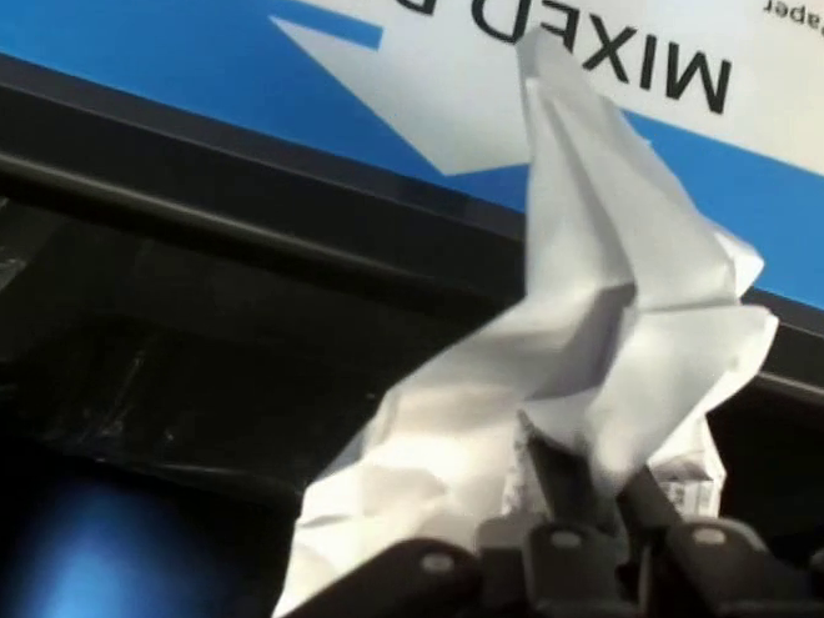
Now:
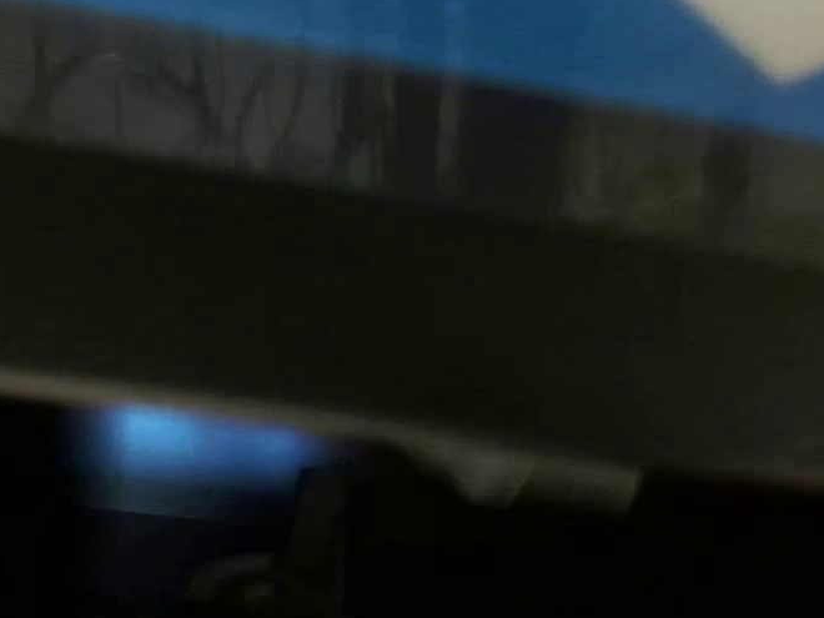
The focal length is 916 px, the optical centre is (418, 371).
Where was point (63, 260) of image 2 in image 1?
[239, 189]
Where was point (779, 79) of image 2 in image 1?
[442, 174]
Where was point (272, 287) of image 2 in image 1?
[295, 205]
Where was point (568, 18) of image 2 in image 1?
[384, 150]
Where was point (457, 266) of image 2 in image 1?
[348, 208]
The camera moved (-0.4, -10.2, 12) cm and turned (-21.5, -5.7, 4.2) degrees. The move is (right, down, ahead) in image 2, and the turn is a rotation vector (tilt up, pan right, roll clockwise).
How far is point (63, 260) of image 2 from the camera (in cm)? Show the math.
Match in image 1: (239, 189)
Lens distortion: small
Corrected for the turn = (239, 189) rotated by (21.5, 5.7, -4.2) degrees = (284, -197)
Parallax in y = -197 - 260 = -457 px
Pixels from centre = -197 - 371 = -568 px
Depth = (focal length * move down - pixels from centre * move ahead) / parallax = (916 * (-10.2) - (-568) * 12) / (-457) = (-9343.2 - (-6816)) / (-457) = -2527.2 / (-457) = 5.5 cm
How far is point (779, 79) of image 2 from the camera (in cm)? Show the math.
Match in image 1: (442, 174)
Lens distortion: small
Corrected for the turn = (442, 174) rotated by (21.5, 5.7, -4.2) degrees = (516, -247)
Parallax in y = -247 - 79 = -326 px
Pixels from centre = -247 - 371 = -618 px
Depth = (focal length * move down - pixels from centre * move ahead) / parallax = (916 * (-10.2) - (-618) * 12) / (-326) = (-9343.2 - (-7416)) / (-326) = -1927.2 / (-326) = 5.9 cm
